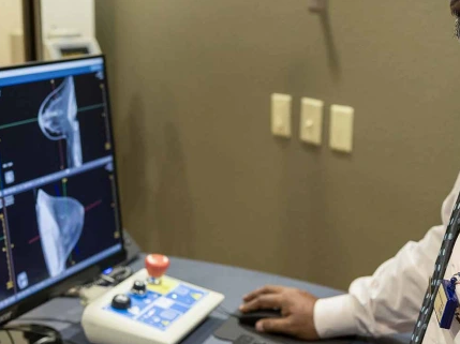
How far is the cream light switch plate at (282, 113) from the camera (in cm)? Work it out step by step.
Endpoints: (281, 93), (280, 137)
Physical size ≈ 13.8 cm
Apparent size = sqrt((281 - 280)^2 + (137 - 93)^2) = 44 px
Focal length ≈ 710 px
Depth = focal length * physical size / apparent size = 710 * 13.8 / 44 = 222.7 cm
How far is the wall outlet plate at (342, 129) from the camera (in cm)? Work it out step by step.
Endpoints: (342, 105), (340, 152)
Physical size ≈ 13.9 cm
Apparent size = sqrt((342 - 340)^2 + (152 - 105)^2) = 47 px
Depth = focal length * physical size / apparent size = 710 * 13.9 / 47 = 210.0 cm
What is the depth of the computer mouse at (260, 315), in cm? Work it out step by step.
Endpoints: (237, 319), (280, 313)
Physical size ≈ 8.2 cm
Apparent size = sqrt((280 - 237)^2 + (319 - 313)^2) = 43 px
Depth = focal length * physical size / apparent size = 710 * 8.2 / 43 = 135.4 cm
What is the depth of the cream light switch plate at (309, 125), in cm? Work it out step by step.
Endpoints: (312, 98), (309, 145)
Physical size ≈ 14.2 cm
Apparent size = sqrt((312 - 309)^2 + (145 - 98)^2) = 47 px
Depth = focal length * physical size / apparent size = 710 * 14.2 / 47 = 214.5 cm
